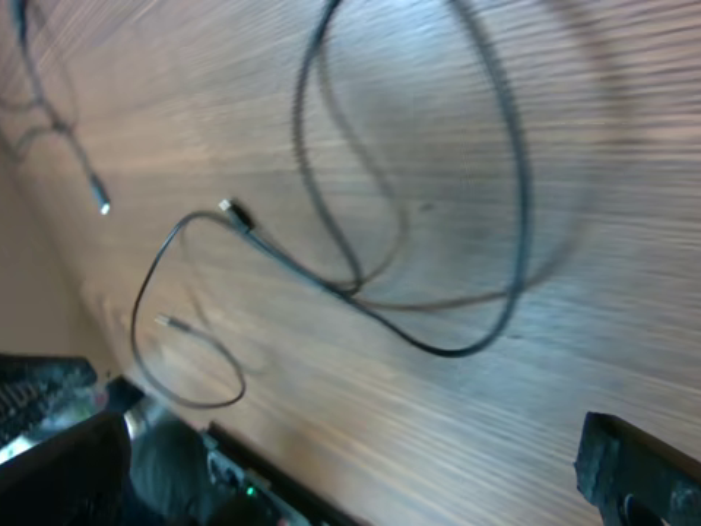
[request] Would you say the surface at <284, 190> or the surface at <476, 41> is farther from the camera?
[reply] The surface at <284, 190>
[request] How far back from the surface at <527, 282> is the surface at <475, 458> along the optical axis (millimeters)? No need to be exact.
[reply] About 81 mm
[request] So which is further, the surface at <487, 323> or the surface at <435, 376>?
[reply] The surface at <435, 376>
